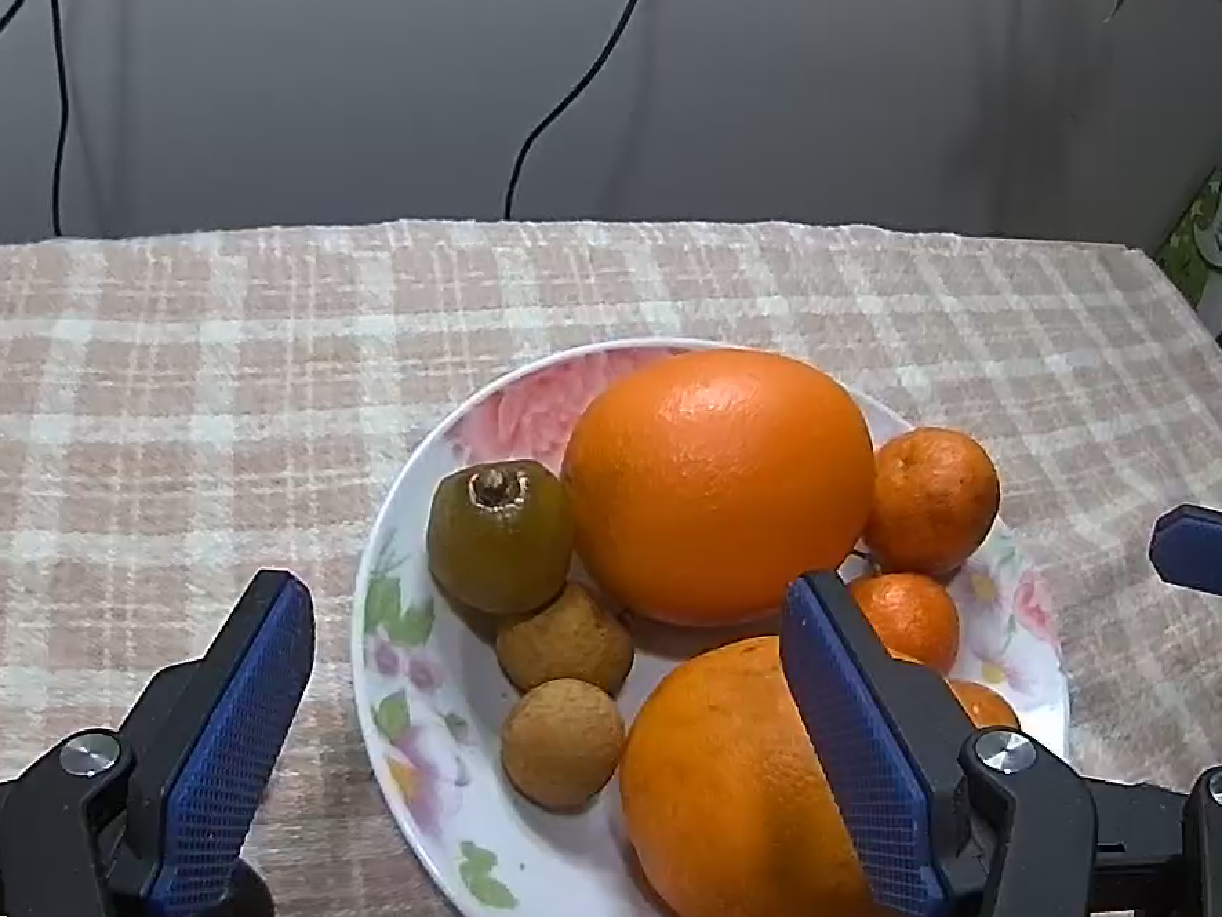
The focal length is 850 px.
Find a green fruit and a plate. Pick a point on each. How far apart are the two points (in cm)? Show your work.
Green fruit: pixel (498, 531), depth ≈ 16.5 cm
Plate: pixel (537, 880), depth ≈ 14.1 cm
Offset across the image ≈ 6.6 cm
Depth offset = 16.5 − 14.1 = 2.4 cm
Total distance = √(offset across the image² + depth offset²) = √(6.6² + 2.4²) = 7.0 cm
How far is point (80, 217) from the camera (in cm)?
41.7
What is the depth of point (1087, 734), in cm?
20.5
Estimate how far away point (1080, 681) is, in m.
0.219
